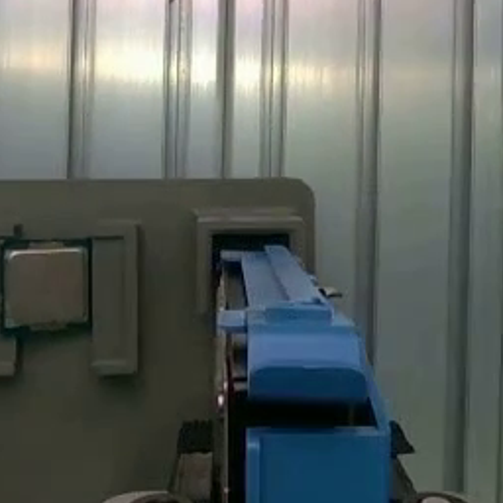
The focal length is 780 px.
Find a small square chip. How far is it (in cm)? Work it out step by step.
Position in the image: (46, 285)
Edge pixels: (2, 286), (89, 286)
Size in pixels = 89 - 2 = 87 px
Actual size ≈ 3.3 cm
Depth = focal length * actual size / size in pixels = 780 * 3.3 / 87 = 29.6 cm
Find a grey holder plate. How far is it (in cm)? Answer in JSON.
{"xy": [122, 439], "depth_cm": 31.1}
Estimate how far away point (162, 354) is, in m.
0.312
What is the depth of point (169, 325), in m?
0.312
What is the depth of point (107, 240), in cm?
30.8
